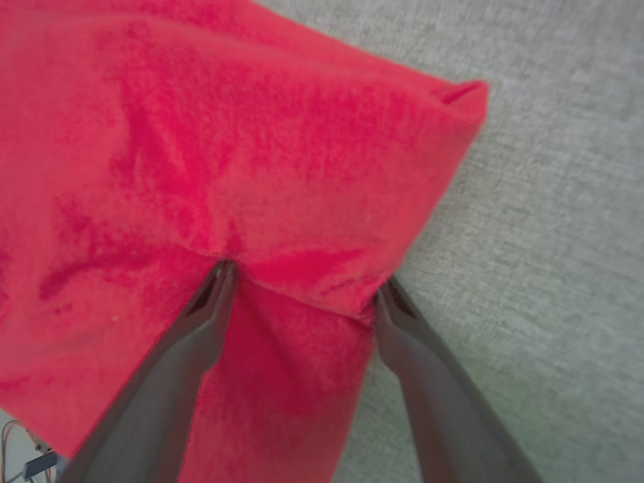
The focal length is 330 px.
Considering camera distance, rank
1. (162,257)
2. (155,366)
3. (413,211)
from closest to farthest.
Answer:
1. (155,366)
2. (413,211)
3. (162,257)

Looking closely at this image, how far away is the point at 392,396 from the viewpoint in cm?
10.5

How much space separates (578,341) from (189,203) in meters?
0.116

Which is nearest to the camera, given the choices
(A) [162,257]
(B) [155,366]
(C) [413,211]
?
(B) [155,366]

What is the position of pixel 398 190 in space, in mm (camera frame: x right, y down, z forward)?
(19, -13, 86)

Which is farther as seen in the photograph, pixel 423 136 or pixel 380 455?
pixel 380 455

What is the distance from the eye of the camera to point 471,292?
0.094 meters

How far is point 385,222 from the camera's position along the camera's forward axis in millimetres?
90

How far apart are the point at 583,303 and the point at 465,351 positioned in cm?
3.1

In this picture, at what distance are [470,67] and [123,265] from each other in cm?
12.1

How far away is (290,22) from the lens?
9.2 centimetres

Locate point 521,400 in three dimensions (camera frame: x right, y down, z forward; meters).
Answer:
(0.055, 0.044, 0.095)

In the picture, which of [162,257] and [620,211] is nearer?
[620,211]

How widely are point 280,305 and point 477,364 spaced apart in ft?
0.193

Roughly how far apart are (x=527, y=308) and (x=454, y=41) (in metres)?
0.072

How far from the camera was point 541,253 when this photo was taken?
88mm

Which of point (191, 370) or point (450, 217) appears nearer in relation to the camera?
point (191, 370)

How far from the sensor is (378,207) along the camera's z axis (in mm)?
89

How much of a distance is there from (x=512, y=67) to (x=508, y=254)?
0.046 m

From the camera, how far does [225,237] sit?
0.101 m

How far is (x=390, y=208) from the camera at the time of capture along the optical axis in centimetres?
8.8

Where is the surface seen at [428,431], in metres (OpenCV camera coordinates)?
(0.021, 0.038, 0.068)

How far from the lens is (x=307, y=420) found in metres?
0.110
